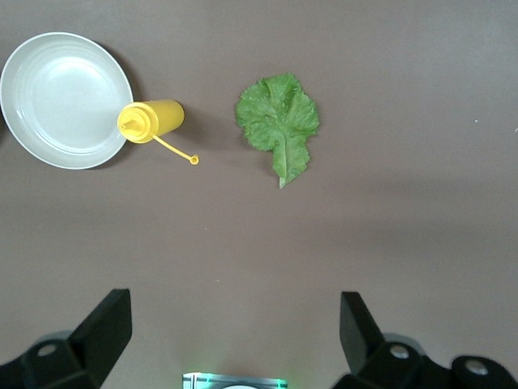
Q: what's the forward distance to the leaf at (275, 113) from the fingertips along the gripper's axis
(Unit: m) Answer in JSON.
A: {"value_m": 0.374}
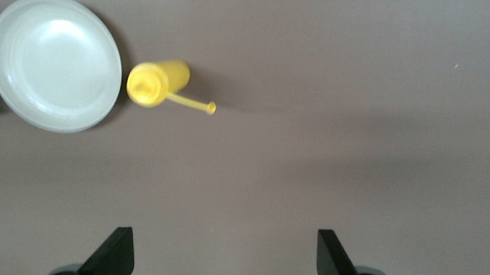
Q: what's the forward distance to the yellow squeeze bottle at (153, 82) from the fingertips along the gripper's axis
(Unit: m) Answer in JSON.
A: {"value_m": 0.205}
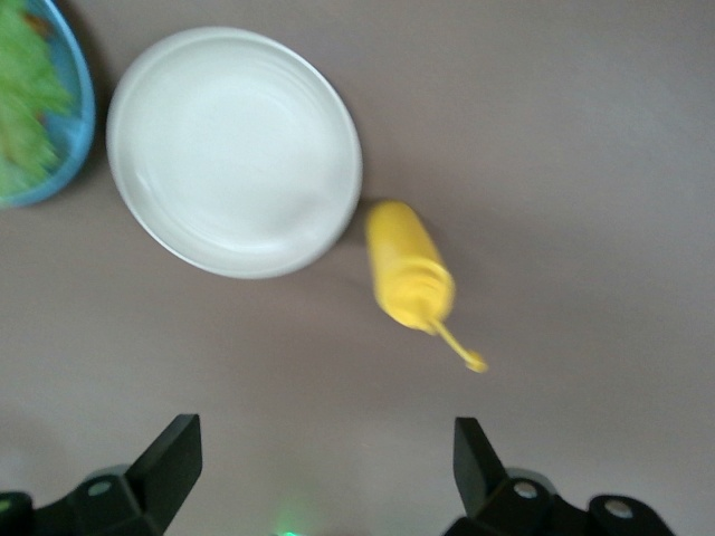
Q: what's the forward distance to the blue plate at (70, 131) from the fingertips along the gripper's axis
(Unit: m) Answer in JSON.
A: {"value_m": 0.197}
